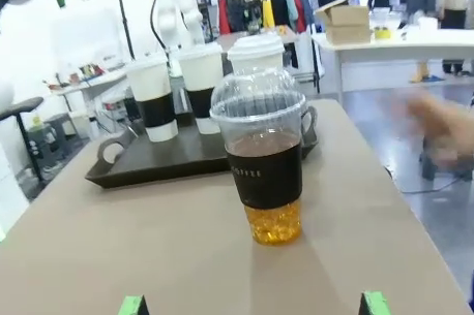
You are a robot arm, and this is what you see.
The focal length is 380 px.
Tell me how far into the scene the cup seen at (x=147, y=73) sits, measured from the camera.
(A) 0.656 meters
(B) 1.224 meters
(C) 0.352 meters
A

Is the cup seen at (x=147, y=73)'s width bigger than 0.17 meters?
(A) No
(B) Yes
A

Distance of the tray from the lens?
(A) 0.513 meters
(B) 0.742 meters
B

